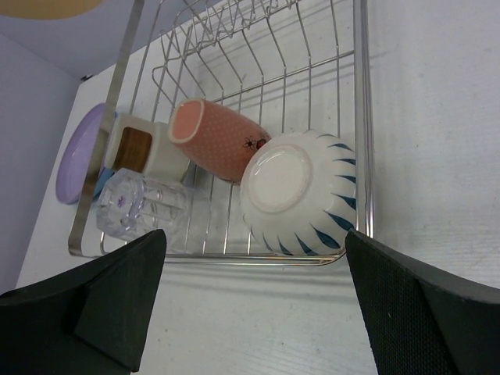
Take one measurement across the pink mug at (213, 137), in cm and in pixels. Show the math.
Real span ≈ 5.7 cm
Opposite edges: (197, 164), (231, 109)
Span in the image = √((231 - 197)² + (164 - 109)²) = 65 px
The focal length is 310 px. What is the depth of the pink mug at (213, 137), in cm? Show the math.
Distance from the camera = focal length × real span / span in the image = 310 × 5.7 / 65 = 27.2 cm
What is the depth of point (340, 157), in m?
0.22
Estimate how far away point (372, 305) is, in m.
0.12
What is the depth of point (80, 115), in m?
0.72
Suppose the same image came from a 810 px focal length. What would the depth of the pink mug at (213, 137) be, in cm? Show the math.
Distance from the camera = focal length × real span / span in the image = 810 × 5.7 / 65 = 71.0 cm
